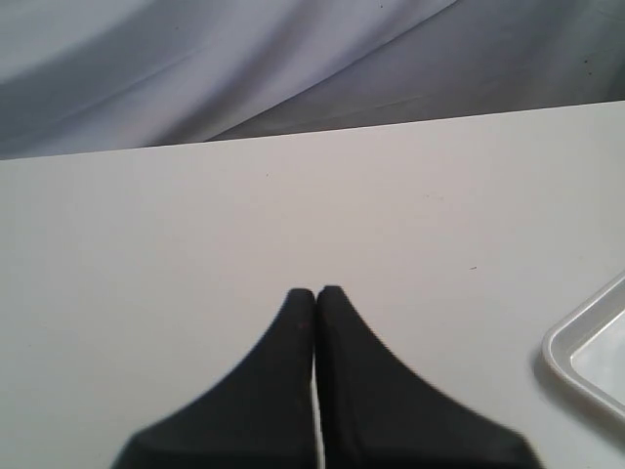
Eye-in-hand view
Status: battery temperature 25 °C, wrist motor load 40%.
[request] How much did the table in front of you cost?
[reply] I can't tell what the table cost from a photo.
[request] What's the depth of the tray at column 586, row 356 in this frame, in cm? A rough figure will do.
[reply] 32 centimetres from the camera.
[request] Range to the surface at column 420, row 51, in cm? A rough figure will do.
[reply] Its depth is about 113 centimetres.
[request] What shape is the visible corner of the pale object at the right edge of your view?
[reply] Its visible corner is rounded.
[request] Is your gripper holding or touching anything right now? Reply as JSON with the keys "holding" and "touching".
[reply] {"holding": null, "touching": null}
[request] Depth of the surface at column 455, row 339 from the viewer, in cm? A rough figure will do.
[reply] Estimated at 35 centimetres.
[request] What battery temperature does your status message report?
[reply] 25 °C
